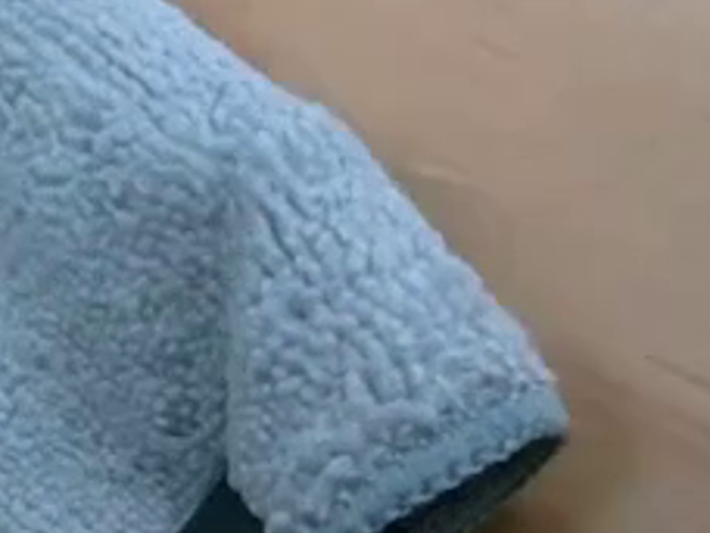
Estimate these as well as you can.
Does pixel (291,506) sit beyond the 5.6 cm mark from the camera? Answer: Yes
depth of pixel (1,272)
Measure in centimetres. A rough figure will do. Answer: 12 cm
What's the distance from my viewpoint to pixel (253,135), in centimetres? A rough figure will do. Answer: 11 cm
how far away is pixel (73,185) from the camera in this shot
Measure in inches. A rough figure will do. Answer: 5 in
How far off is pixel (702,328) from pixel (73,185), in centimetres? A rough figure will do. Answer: 7 cm
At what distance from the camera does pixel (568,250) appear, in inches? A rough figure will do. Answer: 4 in
